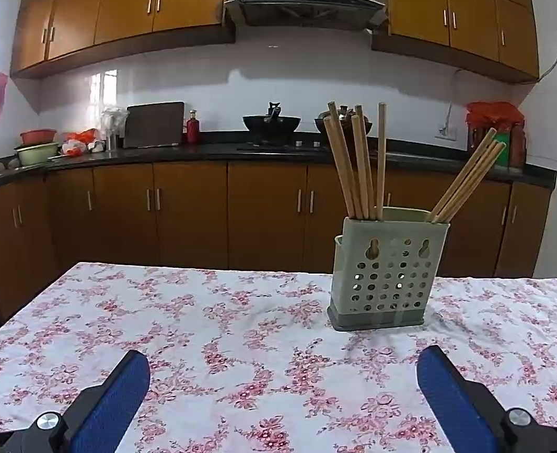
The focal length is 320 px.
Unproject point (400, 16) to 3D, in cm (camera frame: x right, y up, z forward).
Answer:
(67.3, 120.9, 145.2)

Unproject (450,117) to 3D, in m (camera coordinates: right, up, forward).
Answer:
(1.189, 0.785, 1.939)

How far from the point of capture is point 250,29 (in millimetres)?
1839

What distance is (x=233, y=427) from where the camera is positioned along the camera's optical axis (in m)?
0.23

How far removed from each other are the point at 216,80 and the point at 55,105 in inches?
53.24

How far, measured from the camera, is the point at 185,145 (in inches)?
74.22

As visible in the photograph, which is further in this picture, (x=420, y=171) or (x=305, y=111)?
(x=305, y=111)

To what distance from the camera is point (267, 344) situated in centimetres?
35.0

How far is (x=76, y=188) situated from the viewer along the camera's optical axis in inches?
60.96

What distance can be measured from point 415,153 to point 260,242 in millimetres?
1231

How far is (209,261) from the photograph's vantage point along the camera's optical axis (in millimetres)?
1651

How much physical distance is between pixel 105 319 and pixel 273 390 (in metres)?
0.25

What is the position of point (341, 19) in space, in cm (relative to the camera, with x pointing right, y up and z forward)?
(36.9, 126.5, 164.3)

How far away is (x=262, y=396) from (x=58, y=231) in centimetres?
188.5

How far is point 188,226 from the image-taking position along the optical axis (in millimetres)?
1600

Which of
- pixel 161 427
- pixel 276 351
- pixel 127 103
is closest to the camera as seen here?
pixel 161 427

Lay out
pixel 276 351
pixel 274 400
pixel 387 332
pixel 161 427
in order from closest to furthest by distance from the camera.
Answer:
pixel 161 427 → pixel 274 400 → pixel 276 351 → pixel 387 332

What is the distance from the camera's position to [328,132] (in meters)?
0.28

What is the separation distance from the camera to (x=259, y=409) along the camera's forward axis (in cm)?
25.4

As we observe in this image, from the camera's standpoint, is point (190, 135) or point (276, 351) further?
point (190, 135)

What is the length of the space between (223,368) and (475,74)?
247.7 centimetres

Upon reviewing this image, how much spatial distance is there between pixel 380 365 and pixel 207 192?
1.36 m

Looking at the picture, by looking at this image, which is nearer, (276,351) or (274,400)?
(274,400)
